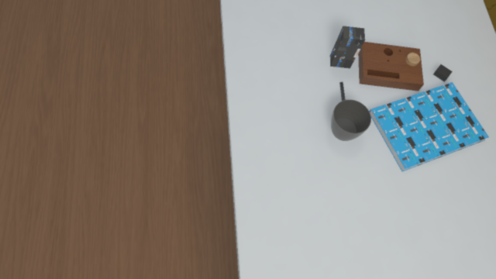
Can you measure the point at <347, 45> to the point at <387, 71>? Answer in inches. 5.2
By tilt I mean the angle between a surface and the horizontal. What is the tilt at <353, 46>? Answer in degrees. 90
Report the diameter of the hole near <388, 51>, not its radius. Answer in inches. 1.0
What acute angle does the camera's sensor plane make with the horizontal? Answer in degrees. 26
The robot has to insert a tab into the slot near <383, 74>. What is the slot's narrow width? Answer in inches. 0.7
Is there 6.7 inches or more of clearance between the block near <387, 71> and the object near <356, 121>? No.
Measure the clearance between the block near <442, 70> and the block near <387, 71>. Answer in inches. 1.7
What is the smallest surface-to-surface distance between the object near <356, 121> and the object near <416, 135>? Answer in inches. 1.7
